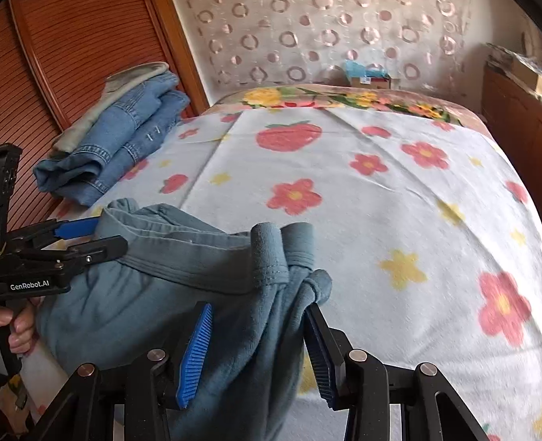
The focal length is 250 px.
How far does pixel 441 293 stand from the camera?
5.44 inches

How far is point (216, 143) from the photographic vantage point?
355 mm

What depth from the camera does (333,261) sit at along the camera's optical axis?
174 mm

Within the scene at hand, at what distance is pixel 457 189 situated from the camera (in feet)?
0.671

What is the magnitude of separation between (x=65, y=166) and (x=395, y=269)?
0.426m

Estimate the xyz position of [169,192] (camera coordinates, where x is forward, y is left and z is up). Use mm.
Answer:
(283, 120, 36)

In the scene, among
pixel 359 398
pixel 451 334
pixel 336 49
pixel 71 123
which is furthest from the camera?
pixel 336 49

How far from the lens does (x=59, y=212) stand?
35.1cm

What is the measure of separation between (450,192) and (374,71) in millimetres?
1956

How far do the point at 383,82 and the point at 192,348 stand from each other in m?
2.050

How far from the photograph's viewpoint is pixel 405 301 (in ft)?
0.463

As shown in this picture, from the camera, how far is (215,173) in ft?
0.949

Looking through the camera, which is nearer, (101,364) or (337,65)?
(101,364)

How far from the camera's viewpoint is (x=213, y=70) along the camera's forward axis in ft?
6.792

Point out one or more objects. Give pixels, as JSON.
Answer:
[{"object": "wooden wardrobe", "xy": [71, 54]}]

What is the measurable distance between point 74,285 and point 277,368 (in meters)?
0.188

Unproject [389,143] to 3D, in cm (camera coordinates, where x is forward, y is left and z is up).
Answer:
(28.0, -14.8, 9.9)

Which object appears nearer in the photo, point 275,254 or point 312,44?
point 275,254
